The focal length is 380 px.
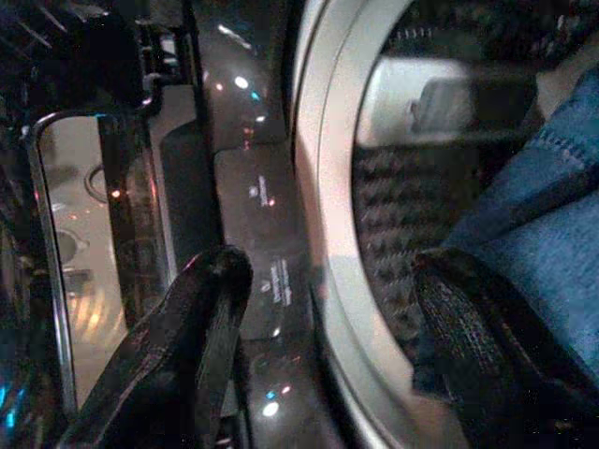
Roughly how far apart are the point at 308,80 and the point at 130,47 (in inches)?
5.58

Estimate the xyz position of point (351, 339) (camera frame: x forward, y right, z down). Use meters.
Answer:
(0.347, 0.045, 0.103)

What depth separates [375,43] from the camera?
1.121 ft

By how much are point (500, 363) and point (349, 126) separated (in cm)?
32.9

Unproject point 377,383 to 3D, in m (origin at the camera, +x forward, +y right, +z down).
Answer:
(0.331, 0.066, 0.136)

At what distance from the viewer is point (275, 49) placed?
1.002 ft

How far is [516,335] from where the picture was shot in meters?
0.066

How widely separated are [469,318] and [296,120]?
11.36 inches

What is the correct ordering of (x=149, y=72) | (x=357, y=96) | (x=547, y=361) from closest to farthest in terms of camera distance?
(x=547, y=361) → (x=149, y=72) → (x=357, y=96)

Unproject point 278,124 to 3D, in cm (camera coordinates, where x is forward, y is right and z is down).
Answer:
(32.8, -2.0, -8.9)

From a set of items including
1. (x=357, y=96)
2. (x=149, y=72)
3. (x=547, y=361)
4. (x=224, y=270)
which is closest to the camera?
(x=547, y=361)

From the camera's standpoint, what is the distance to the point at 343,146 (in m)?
0.381

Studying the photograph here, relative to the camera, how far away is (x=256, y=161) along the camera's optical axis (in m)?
0.324

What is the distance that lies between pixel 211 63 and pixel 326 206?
16.3 cm

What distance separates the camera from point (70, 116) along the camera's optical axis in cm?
25.9

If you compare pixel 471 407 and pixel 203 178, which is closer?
pixel 471 407

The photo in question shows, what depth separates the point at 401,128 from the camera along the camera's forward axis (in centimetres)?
43.3

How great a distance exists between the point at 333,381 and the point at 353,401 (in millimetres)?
23

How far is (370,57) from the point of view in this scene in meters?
0.352

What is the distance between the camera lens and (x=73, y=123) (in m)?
0.260

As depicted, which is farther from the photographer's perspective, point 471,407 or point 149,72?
point 149,72

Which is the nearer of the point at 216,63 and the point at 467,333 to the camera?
the point at 467,333

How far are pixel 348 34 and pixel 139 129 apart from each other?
0.189 m
